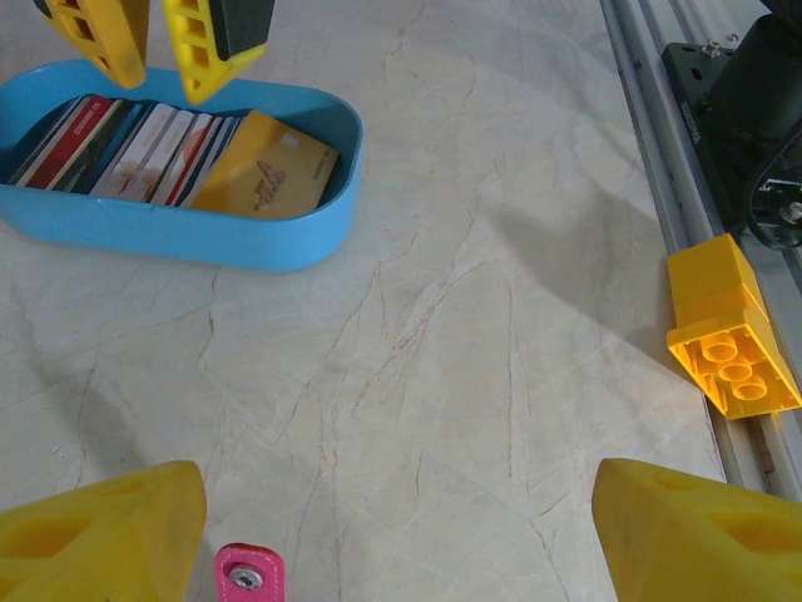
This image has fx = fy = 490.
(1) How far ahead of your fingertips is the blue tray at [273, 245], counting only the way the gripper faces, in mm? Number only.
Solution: 145
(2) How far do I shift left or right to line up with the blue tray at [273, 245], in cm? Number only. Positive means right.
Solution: -5.5
